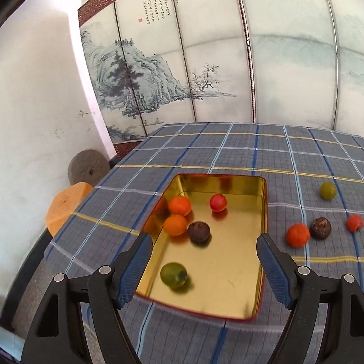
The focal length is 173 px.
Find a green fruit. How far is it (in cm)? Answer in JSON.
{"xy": [173, 275], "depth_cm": 20.1}
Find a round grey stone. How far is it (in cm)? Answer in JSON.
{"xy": [88, 168], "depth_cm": 138.0}
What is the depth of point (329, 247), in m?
0.214
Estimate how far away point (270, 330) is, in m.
0.147
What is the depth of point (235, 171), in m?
0.403
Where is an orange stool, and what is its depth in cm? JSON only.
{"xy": [65, 208], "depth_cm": 66.9}
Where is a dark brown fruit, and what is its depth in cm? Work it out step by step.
Pixel: (199, 231)
Edges: (187, 233), (210, 233)
Apparent size = 210 − 187 = 23 px
True size ≈ 3.6 cm
Depth = focal length × true size / apparent size = 173 × 3.6 / 23 = 27.1 cm
